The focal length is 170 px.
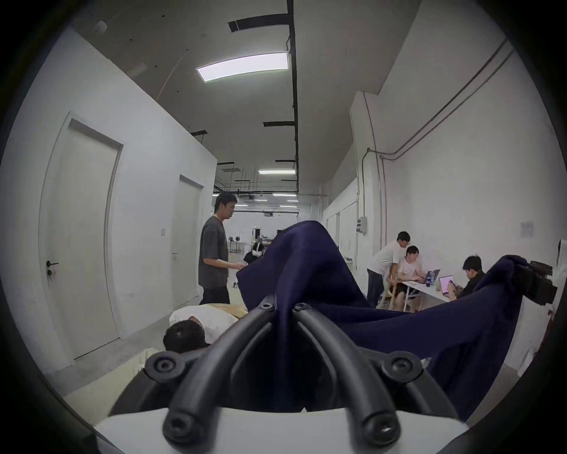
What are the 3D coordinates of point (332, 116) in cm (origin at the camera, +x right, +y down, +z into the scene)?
(160.1, -365.9, 459.7)

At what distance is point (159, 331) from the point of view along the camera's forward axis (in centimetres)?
155.9

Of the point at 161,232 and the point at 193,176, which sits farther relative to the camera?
the point at 193,176

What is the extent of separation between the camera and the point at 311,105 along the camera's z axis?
4.23 m

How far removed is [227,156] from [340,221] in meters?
6.16

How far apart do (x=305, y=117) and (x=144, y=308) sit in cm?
631.4

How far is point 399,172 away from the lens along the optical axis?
299.3 centimetres

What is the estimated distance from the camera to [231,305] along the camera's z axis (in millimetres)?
1394

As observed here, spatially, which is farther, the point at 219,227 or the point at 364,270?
the point at 364,270

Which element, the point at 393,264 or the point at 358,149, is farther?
the point at 358,149

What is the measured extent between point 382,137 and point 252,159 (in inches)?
251.75

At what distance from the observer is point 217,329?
2.516 feet

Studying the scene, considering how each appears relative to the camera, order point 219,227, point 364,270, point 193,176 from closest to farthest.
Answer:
point 219,227, point 193,176, point 364,270

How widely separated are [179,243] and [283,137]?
565.3 centimetres

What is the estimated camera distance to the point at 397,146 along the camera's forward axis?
114.72 inches

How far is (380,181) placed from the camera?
319.5cm

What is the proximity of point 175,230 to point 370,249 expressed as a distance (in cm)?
377.8

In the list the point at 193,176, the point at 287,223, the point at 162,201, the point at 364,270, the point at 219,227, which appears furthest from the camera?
the point at 287,223

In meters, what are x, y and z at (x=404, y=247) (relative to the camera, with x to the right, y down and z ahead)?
(1.977, 0.330, 2.292)

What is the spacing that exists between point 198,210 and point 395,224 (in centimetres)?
410.8

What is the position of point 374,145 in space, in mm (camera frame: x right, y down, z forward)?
(2088, -1891, 3230)

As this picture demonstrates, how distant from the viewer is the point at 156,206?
189.4cm

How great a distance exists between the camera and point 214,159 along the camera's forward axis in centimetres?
342.9
